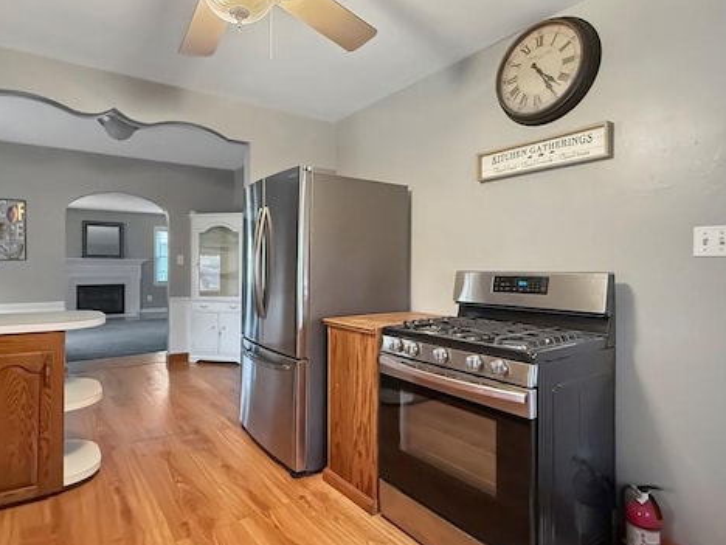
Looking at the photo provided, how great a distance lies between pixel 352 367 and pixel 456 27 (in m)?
1.81

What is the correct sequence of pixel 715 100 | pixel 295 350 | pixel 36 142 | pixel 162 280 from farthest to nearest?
1. pixel 162 280
2. pixel 36 142
3. pixel 295 350
4. pixel 715 100

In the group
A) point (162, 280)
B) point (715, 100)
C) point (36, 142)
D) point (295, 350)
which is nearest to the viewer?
point (715, 100)

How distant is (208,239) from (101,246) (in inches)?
192

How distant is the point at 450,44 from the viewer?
2.49 m

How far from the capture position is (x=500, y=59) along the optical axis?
96.4 inches

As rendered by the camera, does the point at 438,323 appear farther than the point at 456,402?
Yes

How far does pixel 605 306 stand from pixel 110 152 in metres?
5.23

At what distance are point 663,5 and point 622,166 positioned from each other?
63 cm

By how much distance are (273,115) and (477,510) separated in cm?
287

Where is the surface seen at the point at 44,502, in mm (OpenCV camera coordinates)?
(-1562, 1122, 2086)

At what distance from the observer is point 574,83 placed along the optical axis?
2.09 metres

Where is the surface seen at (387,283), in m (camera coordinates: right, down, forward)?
(0.13, 0.06, 2.86)

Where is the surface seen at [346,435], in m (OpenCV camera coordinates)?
(-0.10, 0.84, 2.37)

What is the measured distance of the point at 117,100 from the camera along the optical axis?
2658 mm

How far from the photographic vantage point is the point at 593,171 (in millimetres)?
2099

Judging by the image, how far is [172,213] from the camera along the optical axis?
18.0 ft

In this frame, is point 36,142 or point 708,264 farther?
point 36,142

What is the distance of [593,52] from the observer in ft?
6.71

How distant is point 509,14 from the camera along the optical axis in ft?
7.27

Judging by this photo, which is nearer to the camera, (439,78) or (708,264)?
(708,264)

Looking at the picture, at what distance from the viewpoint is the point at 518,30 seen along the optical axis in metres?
2.33

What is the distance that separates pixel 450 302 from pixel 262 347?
118 centimetres
